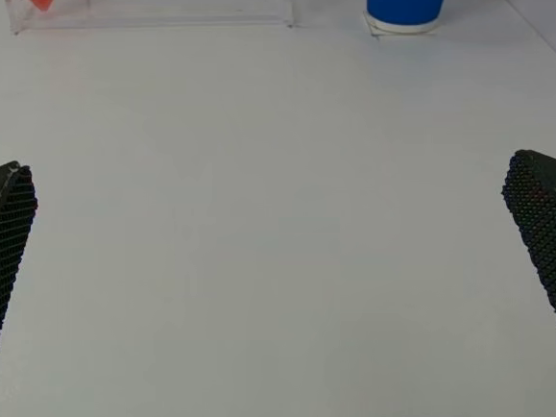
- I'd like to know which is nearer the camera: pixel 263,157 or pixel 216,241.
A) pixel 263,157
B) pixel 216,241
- B
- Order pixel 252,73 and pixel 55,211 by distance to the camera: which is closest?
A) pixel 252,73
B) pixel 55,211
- B
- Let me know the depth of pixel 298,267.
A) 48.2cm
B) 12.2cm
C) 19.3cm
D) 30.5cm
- D
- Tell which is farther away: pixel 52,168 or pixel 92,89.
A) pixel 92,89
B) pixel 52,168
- A
